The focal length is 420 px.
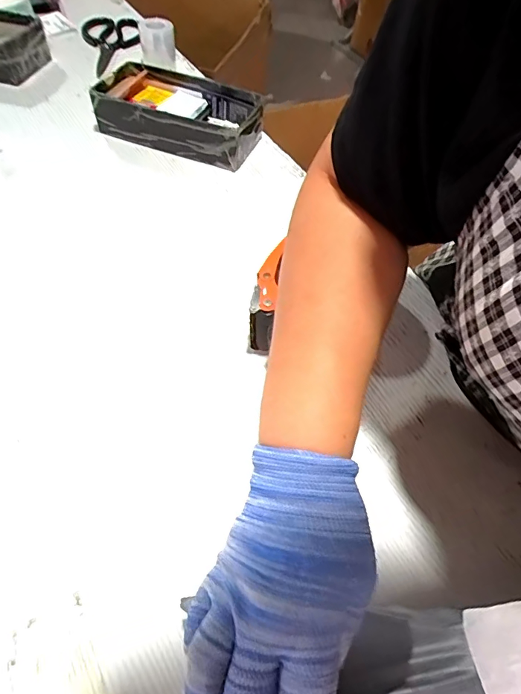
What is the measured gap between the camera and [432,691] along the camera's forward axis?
201 millimetres

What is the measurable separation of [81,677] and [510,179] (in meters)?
0.359

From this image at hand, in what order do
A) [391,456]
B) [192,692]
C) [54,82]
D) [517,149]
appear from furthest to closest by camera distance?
[54,82]
[391,456]
[192,692]
[517,149]

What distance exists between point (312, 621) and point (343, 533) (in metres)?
0.043

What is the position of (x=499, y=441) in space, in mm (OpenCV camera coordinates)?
(204, 80, 361)

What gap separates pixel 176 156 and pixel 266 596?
540 millimetres

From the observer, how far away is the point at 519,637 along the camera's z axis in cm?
19.2

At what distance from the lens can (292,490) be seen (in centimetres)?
23.4

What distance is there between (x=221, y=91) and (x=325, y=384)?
0.515 metres

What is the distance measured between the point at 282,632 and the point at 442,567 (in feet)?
0.533

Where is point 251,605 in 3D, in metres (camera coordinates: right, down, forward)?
(-0.004, 0.129, 0.212)

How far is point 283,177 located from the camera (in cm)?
57.5

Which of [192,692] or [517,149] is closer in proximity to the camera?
[517,149]

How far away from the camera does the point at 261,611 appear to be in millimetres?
207

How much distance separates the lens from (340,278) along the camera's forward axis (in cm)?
27.0

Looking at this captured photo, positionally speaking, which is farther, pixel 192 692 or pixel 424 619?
pixel 424 619

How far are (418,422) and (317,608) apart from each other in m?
0.213

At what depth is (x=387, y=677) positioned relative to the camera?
0.214m

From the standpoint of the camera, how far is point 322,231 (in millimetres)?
282

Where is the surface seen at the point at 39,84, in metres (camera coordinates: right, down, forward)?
(-0.345, -0.411, 0.665)

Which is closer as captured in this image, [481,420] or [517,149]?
[517,149]

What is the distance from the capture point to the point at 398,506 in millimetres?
334

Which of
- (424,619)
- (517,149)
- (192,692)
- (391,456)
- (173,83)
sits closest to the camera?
(517,149)
